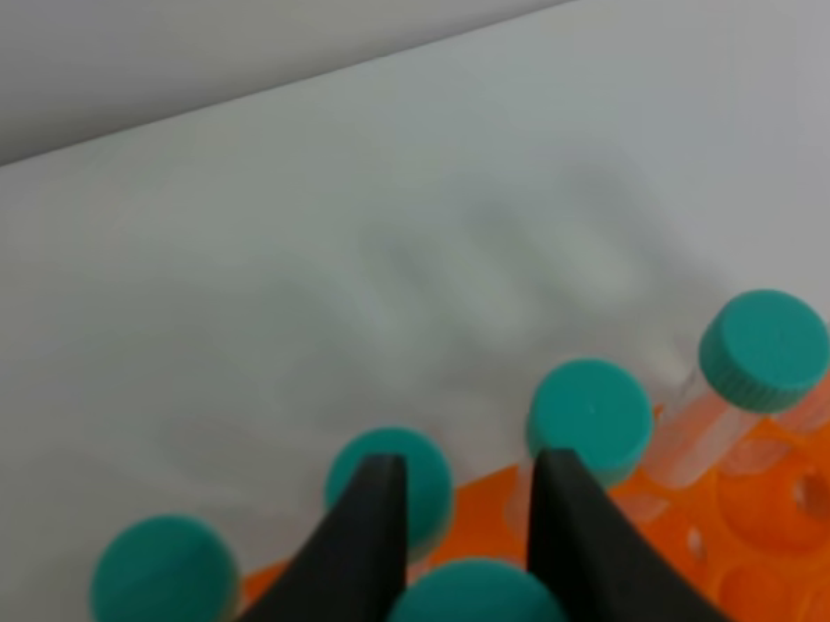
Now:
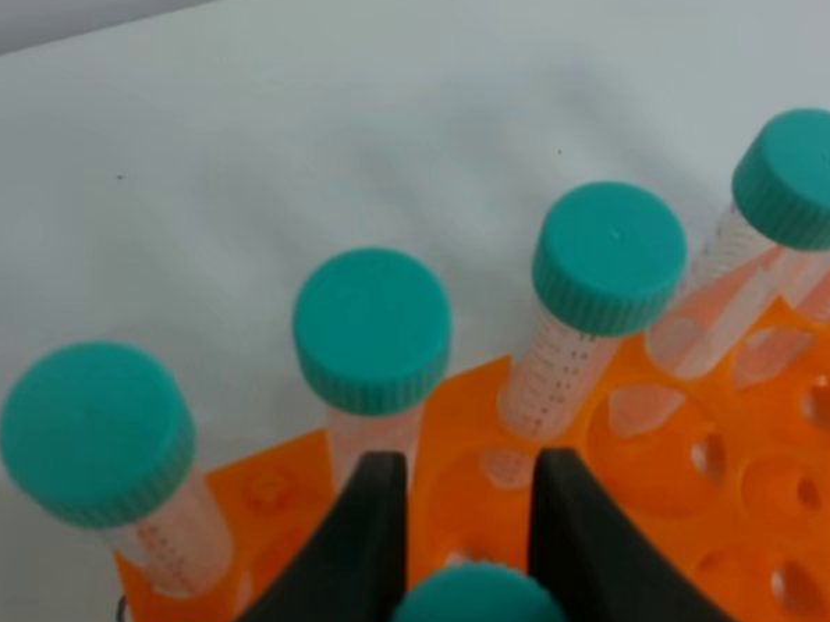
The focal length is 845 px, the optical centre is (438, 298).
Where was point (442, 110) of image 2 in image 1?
[469, 193]
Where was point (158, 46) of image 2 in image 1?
[212, 137]
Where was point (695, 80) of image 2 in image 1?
[706, 160]
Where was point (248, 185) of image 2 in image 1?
[293, 268]
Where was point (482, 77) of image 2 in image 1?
[506, 160]
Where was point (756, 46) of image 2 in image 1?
[765, 125]
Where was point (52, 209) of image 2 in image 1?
[119, 293]
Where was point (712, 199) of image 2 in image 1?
[720, 277]
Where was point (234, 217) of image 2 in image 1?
[280, 298]
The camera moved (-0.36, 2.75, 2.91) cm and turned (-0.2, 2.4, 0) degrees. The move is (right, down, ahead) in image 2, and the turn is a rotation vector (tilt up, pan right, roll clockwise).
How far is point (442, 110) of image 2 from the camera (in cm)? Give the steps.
Same point in image 1: (469, 193)
Lens distortion: small
With the camera's turn undone = (469, 193) rotated by (0.2, -2.4, 0) degrees = (434, 190)
Parallax in y = 190 - 110 = 80 px
Pixels from centre = 190 - 298 = -108 px
Depth = (focal length × move down - pixels from centre × move ahead) / parallax = (845 × 2.75 - (-108) × 2.91) / 80 = (2323.75 - (-314.28)) / 80 = 2638.03 / 80 = 33.0 cm
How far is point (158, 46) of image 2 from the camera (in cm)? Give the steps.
Same point in image 1: (212, 137)
Lens distortion: small
With the camera's turn undone = (212, 137) rotated by (0.2, -2.4, 0) degrees = (173, 132)
Parallax in y = 132 - 46 = 86 px
Pixels from centre = 132 - 298 = -166 px
Depth = (focal length × move down - pixels from centre × move ahead) / parallax = (845 × 2.75 - (-166) × 2.91) / 86 = (2323.75 - (-483.06)) / 86 = 2806.81 / 86 = 32.6 cm
